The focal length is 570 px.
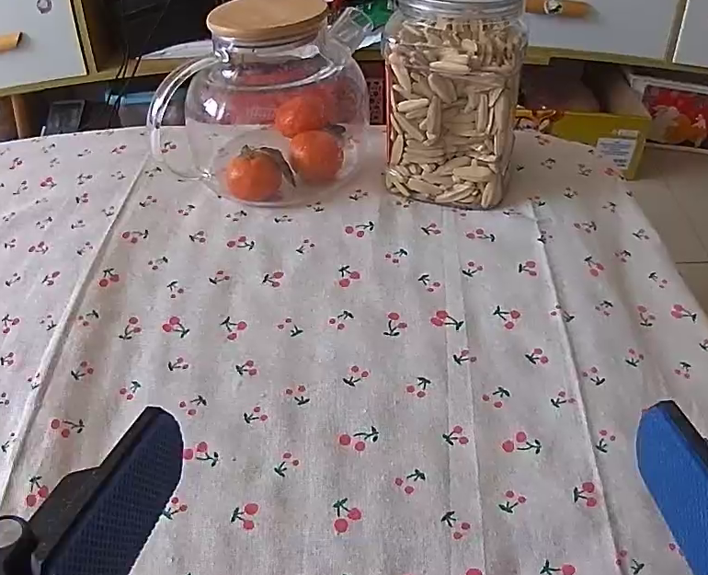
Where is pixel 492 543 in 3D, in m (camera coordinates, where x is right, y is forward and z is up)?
(0.059, 0.231, -0.116)

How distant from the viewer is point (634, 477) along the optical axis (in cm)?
24.4

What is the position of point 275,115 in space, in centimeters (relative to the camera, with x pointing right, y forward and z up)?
(-5.4, 36.8, 11.5)

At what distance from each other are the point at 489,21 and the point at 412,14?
0.047 metres

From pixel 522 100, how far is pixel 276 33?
70.8 cm

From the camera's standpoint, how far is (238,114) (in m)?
0.367

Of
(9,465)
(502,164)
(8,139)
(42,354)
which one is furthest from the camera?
(8,139)

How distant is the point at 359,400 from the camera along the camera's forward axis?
29.0 cm

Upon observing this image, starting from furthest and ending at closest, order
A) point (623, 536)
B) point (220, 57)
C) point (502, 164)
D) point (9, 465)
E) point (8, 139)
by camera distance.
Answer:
point (8, 139)
point (502, 164)
point (220, 57)
point (9, 465)
point (623, 536)

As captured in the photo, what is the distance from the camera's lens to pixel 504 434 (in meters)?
0.270

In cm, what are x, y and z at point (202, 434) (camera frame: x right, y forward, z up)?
(-7.8, 27.8, -7.5)

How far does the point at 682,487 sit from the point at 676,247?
2.854ft

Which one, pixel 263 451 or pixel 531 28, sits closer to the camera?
pixel 263 451

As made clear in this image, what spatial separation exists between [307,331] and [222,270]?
0.077m

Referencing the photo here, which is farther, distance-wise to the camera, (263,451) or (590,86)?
(590,86)

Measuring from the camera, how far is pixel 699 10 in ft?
2.504

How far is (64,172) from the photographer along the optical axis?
440mm

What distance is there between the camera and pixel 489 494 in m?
0.249

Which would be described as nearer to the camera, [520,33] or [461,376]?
[461,376]

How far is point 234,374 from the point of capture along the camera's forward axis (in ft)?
0.998

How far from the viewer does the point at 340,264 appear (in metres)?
0.359

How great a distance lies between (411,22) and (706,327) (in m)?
0.270

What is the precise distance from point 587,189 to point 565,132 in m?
0.536
